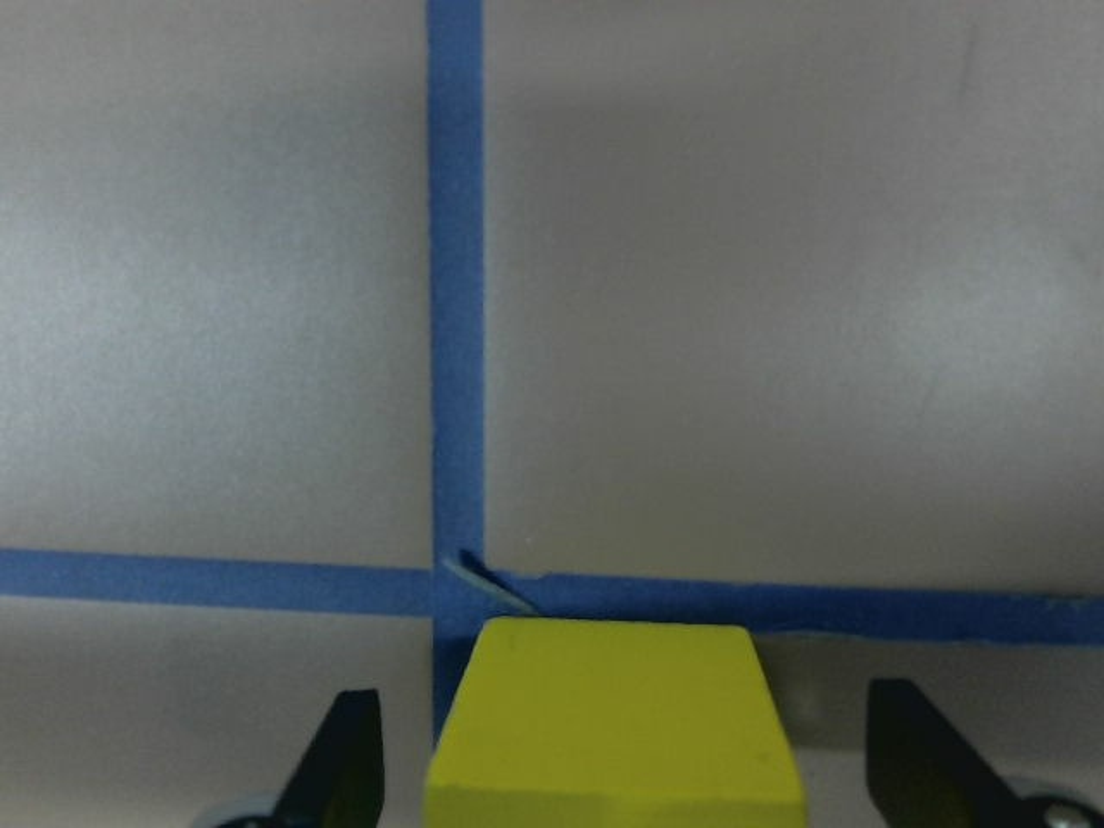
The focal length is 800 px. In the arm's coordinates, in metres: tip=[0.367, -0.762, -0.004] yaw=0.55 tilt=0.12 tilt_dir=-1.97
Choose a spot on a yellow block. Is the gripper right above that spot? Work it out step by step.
Yellow block: at (616, 721)
Spot straight below the gripper: (618, 693)
Error right in the image ≈ 0.000 m
Error up in the image ≈ 0.013 m, after correcting for the viewing angle (in raw pixels, the point is below the landing spot)
Image right, in the arm's axes = (cos(yaw), sin(yaw)) = (cos(0.55), sin(0.55)) = (0.853, 0.523)
Image up, in the arm's axes = (-sin(yaw), cos(yaw)) = (-0.523, 0.853)
Move = error right × image right + error up × image up = 0.000 × (0.853, 0.523) + 0.013 × (-0.523, 0.853) = (-0.007, 0.011) m
Target = tip + move = (0.367, -0.762) + (-0.007, 0.011) = (0.360, -0.751) m
Length of the move = √((-0.007)² + 0.011²) = 0.013 m
Lined up (within 0.02 m)? 0.013 < 0.02, so yes
